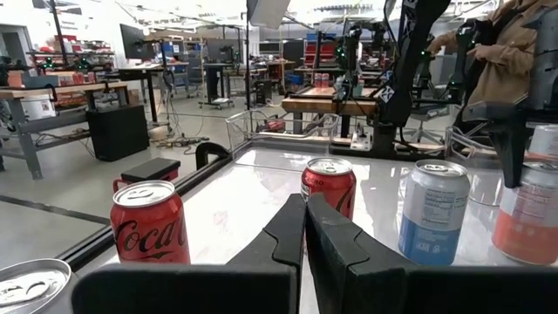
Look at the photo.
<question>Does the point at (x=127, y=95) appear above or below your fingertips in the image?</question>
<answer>above</answer>
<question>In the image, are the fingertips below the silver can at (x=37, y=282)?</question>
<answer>no</answer>
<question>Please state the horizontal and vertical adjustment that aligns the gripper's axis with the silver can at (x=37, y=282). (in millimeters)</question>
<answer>left: 151 millimeters / down: 67 millimeters</answer>
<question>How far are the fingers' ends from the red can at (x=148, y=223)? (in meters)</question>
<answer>about 0.195 meters</answer>
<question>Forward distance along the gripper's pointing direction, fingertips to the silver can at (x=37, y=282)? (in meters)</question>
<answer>about 0.031 meters</answer>
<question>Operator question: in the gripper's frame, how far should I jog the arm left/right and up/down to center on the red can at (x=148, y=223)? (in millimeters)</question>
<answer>left: 129 millimeters / down: 85 millimeters</answer>
